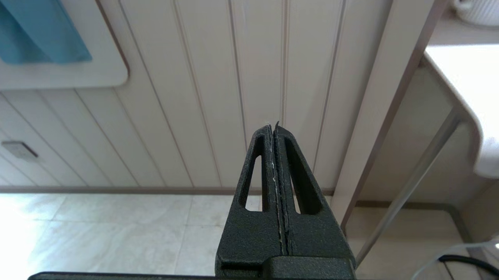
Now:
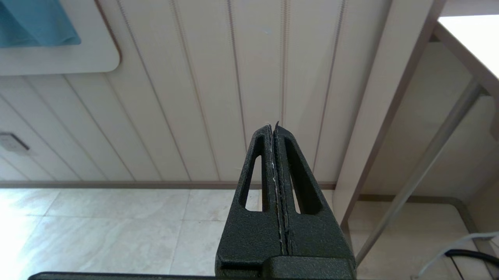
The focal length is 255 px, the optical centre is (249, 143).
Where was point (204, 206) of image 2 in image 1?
[207, 212]
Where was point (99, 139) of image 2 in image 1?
[105, 147]
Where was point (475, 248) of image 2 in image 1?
[468, 254]
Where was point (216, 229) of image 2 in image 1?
[218, 233]
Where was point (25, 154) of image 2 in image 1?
[34, 161]
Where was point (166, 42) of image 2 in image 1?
[172, 59]
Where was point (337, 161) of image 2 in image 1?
[335, 169]
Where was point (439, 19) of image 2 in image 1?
[427, 49]
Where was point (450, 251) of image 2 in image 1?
[443, 257]
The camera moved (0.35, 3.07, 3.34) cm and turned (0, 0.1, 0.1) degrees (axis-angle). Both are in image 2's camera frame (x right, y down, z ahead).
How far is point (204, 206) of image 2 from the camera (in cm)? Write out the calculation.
In image 1: (207, 212)
Lens distortion: small
Without the rotation = (207, 212) rotated by (0, -0.1, -0.1) degrees = (207, 212)
Parallax in y = 212 - 206 = 6 px, too small to triangulate
Depth: about 101.2 cm
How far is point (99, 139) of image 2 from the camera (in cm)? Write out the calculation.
In image 1: (105, 147)
Lens distortion: small
Without the rotation = (105, 147) rotated by (0, -0.1, -0.1) degrees = (104, 147)
Parallax in y = 147 - 139 = 8 px, too small to triangulate
Depth: about 89.2 cm
